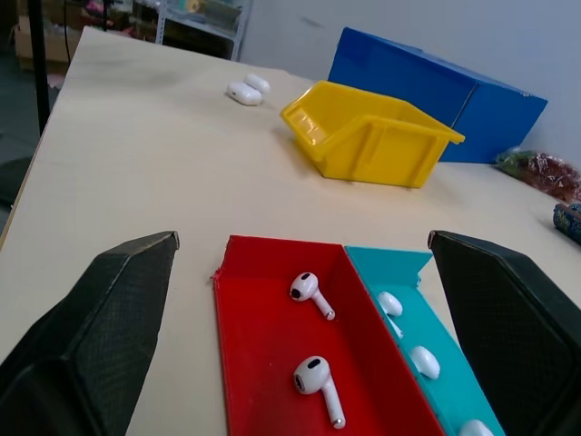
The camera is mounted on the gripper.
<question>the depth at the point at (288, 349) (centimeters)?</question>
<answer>around 18.7 centimeters</answer>
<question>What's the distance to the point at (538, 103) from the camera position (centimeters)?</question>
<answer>around 65.9 centimeters</answer>
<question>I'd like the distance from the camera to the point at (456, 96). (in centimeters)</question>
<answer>around 54.8 centimeters</answer>
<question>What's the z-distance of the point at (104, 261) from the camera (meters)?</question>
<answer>around 0.070 meters</answer>
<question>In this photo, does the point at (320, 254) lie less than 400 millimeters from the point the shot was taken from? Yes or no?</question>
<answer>yes</answer>
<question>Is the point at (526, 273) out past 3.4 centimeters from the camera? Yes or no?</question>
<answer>yes</answer>
